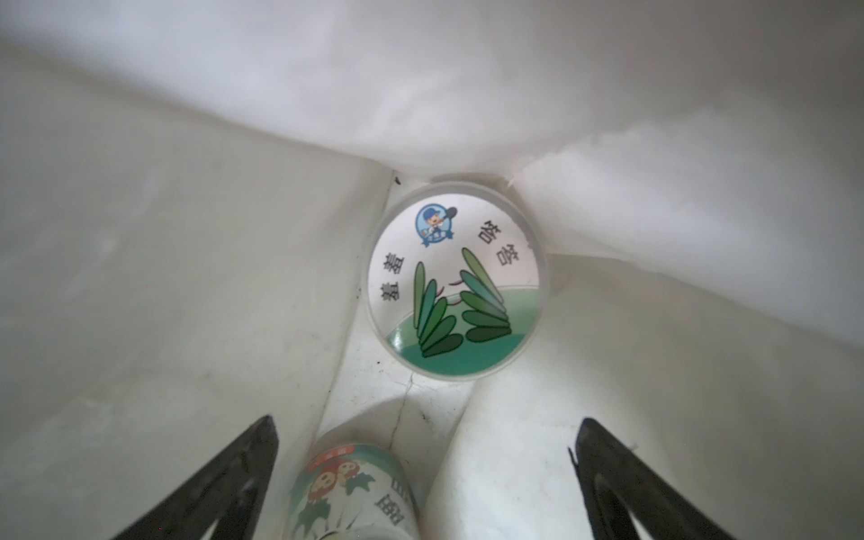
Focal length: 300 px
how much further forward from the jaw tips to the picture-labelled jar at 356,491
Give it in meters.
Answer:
Roughly 0.035 m.
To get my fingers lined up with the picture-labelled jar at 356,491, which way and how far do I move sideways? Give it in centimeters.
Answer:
I'd say 4.0 cm to the left.
